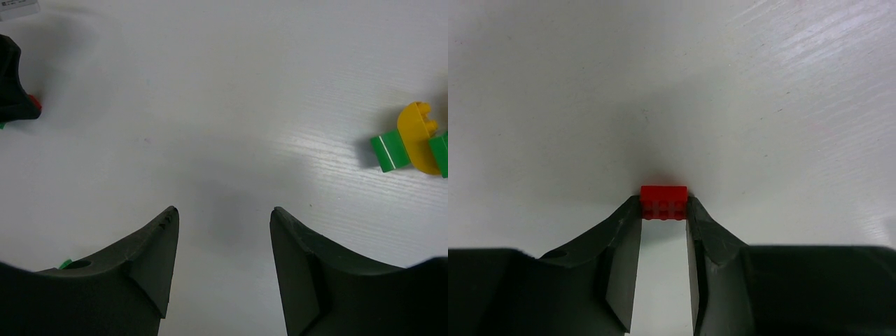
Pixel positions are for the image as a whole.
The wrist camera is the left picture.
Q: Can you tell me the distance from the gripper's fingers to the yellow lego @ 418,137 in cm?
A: Around 18.1 cm.
